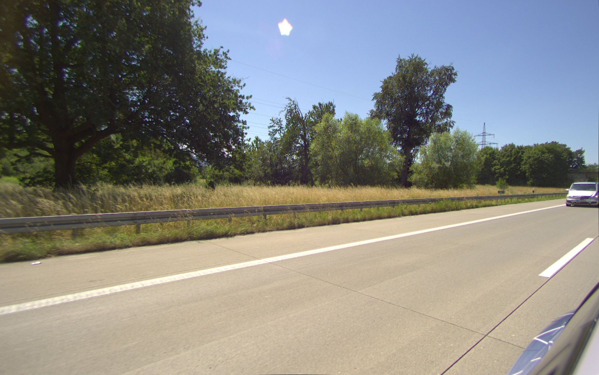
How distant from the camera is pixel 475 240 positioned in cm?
826

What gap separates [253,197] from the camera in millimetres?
11888

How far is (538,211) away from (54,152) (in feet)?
88.2

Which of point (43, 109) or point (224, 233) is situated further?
point (43, 109)

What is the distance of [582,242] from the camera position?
7.97 metres

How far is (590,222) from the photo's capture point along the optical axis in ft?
40.8

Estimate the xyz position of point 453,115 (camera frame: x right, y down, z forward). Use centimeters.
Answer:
(2757, -1154, 5414)

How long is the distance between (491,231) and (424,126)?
1838 inches

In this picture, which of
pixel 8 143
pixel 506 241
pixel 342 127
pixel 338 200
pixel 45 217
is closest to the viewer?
pixel 45 217

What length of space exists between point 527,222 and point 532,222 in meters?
0.29

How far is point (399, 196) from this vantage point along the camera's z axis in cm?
1878

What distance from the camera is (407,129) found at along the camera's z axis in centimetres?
5176

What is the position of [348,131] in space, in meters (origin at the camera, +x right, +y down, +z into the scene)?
(5.57, -5.36, 32.82)

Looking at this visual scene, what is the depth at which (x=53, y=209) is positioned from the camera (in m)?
7.34

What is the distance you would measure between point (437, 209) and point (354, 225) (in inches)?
337

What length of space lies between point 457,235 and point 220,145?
1343 cm

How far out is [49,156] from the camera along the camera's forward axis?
18.2 meters

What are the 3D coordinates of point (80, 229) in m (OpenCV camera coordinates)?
(-5.08, 1.03, 7.31)

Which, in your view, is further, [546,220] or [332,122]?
[332,122]

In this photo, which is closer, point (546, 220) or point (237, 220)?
point (237, 220)

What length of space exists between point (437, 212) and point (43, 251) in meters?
16.2

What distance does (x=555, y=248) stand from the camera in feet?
23.3

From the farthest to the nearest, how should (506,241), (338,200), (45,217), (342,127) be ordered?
(342,127) > (338,200) > (506,241) > (45,217)
